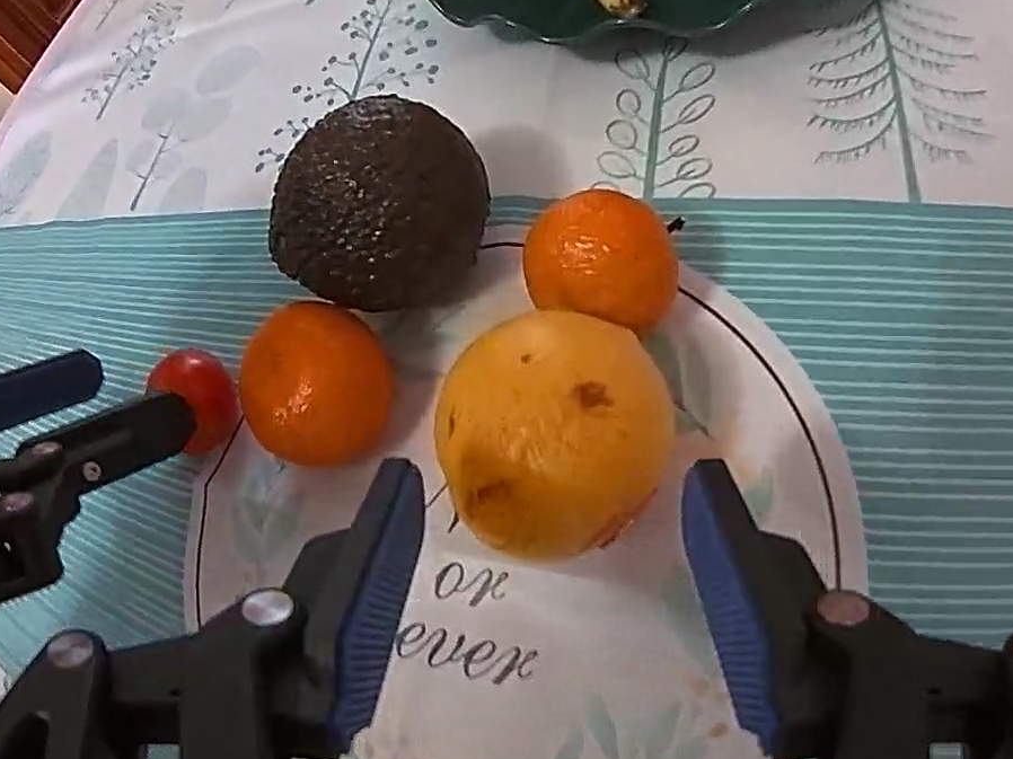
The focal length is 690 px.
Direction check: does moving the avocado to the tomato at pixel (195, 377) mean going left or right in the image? Left
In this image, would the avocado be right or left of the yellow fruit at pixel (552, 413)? Left
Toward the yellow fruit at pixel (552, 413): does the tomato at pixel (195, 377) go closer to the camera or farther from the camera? Closer
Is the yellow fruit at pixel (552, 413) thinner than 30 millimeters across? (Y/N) N
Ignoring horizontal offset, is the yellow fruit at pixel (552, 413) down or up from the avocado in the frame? Down
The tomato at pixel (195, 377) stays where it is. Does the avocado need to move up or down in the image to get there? Down
